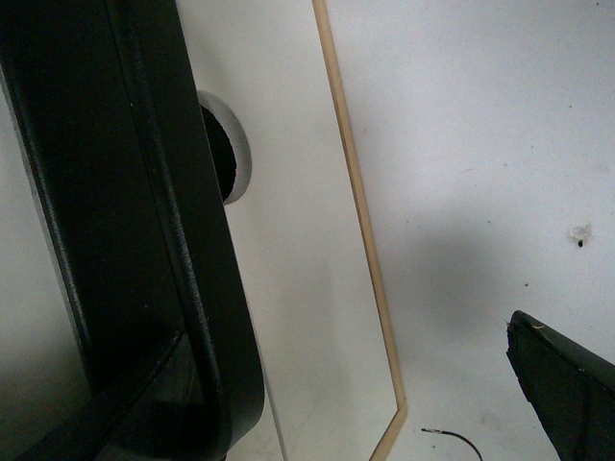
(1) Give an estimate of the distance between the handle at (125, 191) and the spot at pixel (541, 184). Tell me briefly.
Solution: Best guess: 18.1 centimetres.
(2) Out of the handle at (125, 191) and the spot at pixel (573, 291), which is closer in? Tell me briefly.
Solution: the handle at (125, 191)
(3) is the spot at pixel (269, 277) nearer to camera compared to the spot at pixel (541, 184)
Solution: yes
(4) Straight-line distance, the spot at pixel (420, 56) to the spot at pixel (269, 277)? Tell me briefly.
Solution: 14.2 centimetres or so.
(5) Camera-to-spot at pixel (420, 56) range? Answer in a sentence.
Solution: The spot at pixel (420, 56) sits about 19.9 centimetres away.
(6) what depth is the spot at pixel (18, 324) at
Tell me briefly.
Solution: 7.5 centimetres from the camera.
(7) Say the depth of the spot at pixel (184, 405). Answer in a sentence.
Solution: It's 9.2 centimetres away.
